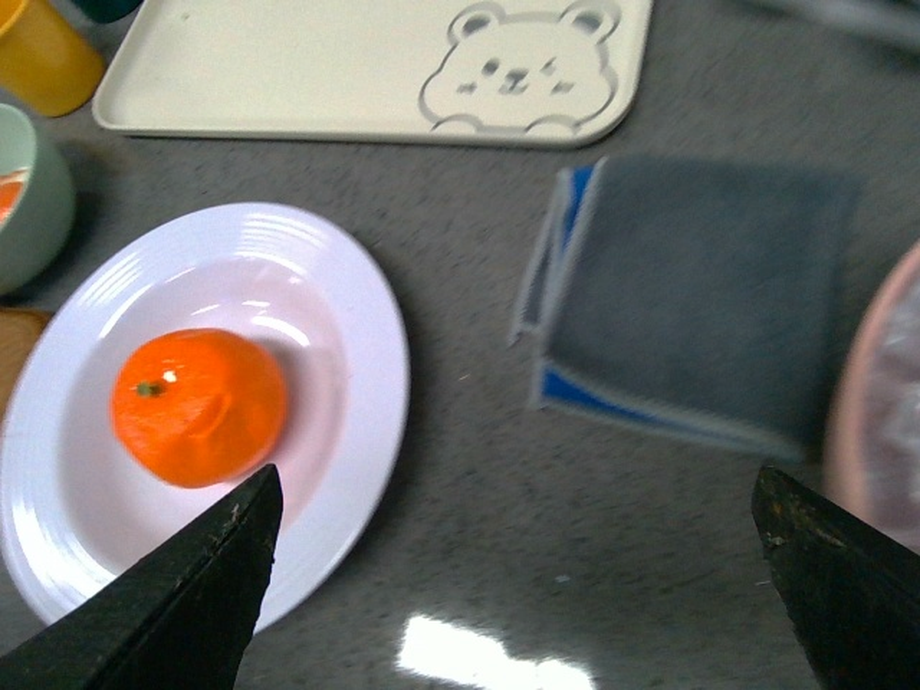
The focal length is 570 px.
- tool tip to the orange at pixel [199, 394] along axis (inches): 5
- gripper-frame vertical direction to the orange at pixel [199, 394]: down
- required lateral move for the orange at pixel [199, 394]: left
